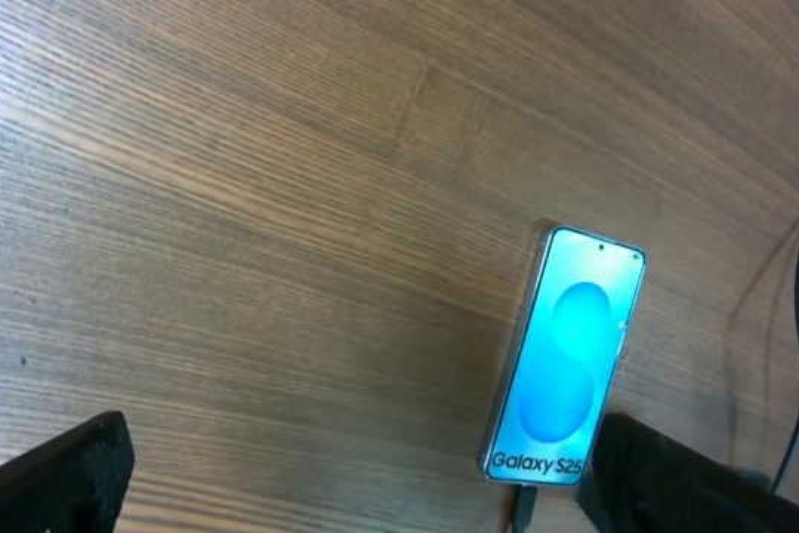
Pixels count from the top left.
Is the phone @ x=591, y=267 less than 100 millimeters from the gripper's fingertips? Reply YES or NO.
NO

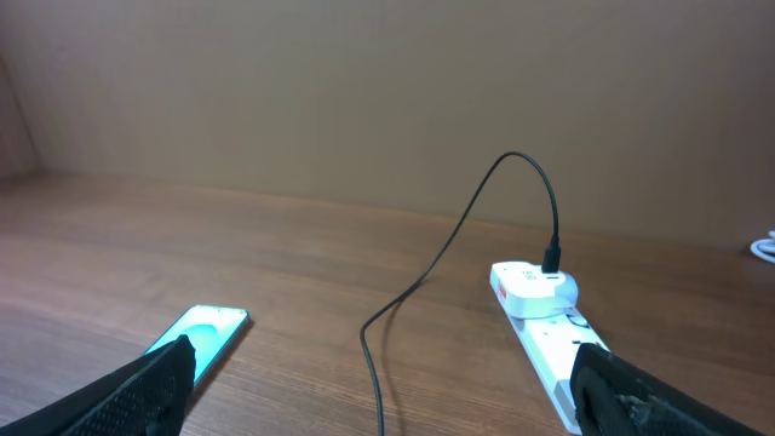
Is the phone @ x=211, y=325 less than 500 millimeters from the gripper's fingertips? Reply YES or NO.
YES

